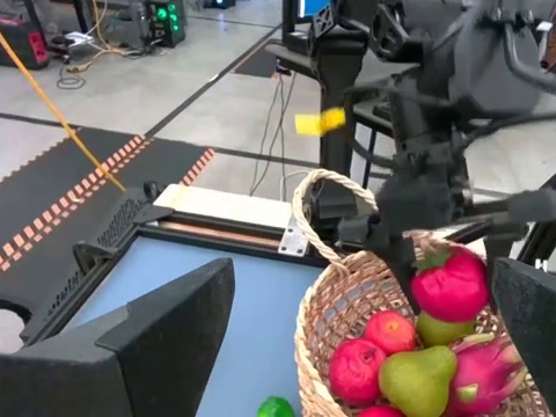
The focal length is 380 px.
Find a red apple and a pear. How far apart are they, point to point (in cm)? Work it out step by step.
Red apple: at (390, 329), depth ≈ 52.3 cm
Pear: at (416, 372), depth ≈ 42.0 cm
Gap in the image plane ≈ 2.0 cm
Depth gap = 52.3 − 42.0 = 10.3 cm
Distance = √(gap in the image plane² + depth gap²) = √(2.0² + 10.3²) = 10.5 cm
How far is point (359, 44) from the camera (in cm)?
53.6
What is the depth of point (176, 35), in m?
4.233
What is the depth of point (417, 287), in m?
0.326
